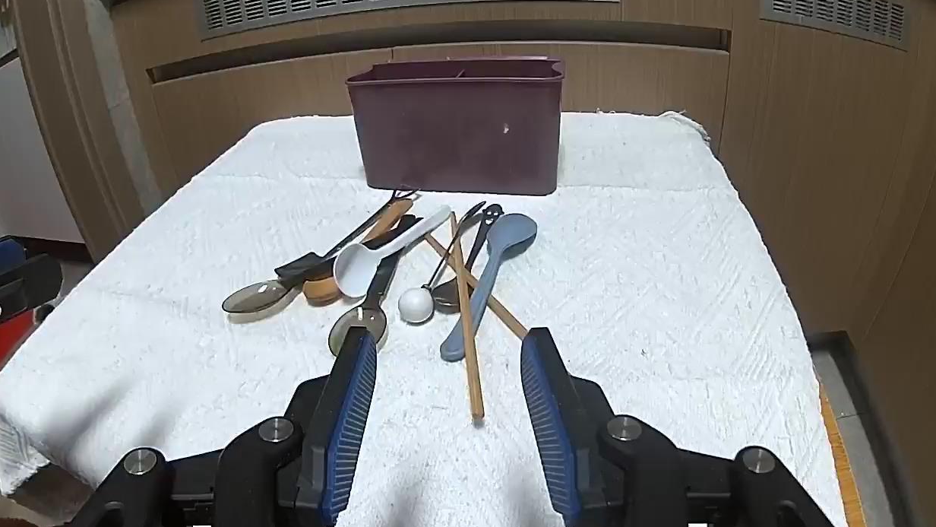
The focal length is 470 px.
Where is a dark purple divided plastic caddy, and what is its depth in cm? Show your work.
Pixel: (475, 123)
Opposite edges: (355, 125), (559, 125)
Span in the image = 559 − 355 = 204 px
True span ≈ 17.9 cm
Depth = focal length × true span / span in the image = 470 × 17.9 / 204 = 41.2 cm
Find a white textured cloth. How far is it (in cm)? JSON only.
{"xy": [652, 281], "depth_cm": 29.6}
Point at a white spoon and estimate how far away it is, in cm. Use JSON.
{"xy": [357, 261], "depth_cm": 32.1}
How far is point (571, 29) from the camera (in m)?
0.534
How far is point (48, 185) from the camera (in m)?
1.124
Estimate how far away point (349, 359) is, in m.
0.102
